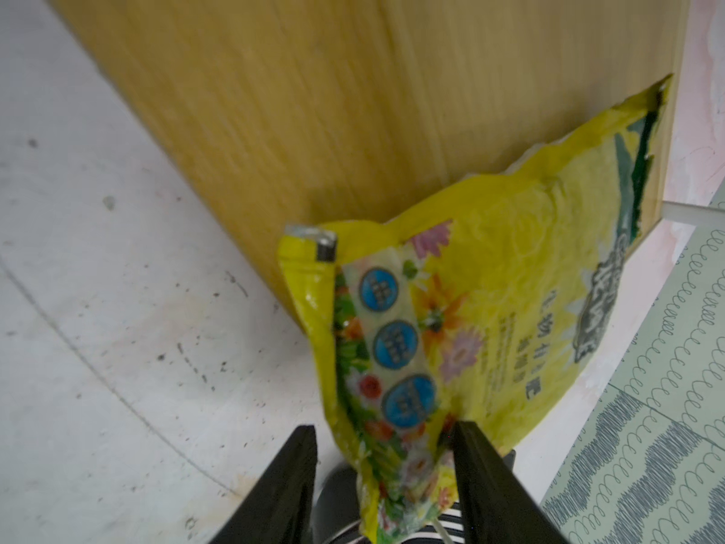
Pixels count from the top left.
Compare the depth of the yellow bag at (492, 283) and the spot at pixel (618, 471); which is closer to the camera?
yellow bag at (492, 283)
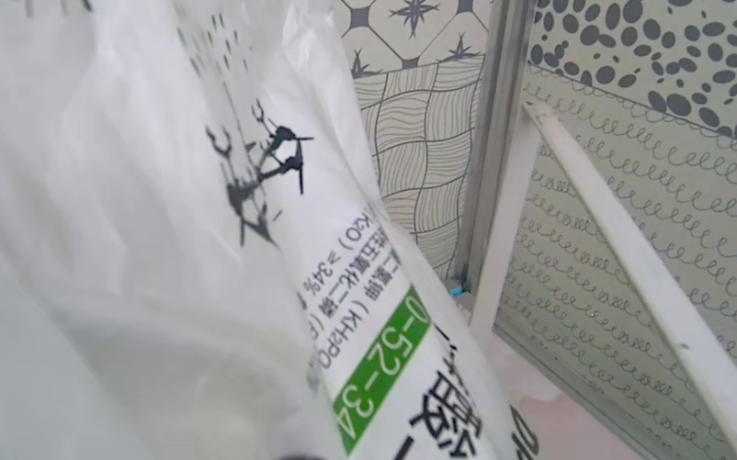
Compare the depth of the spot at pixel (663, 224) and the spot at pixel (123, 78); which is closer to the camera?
spot at pixel (123, 78)
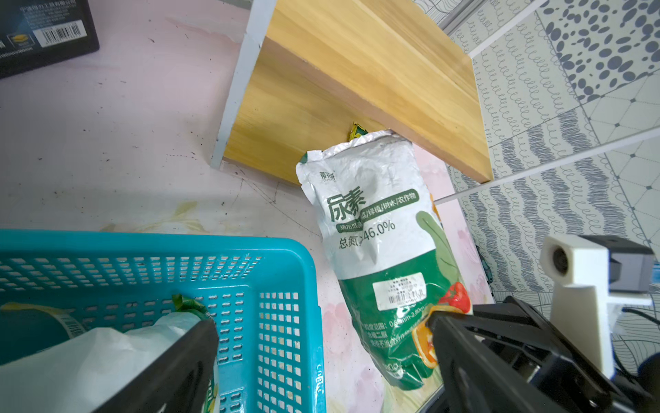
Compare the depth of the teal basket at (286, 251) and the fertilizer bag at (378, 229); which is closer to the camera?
fertilizer bag
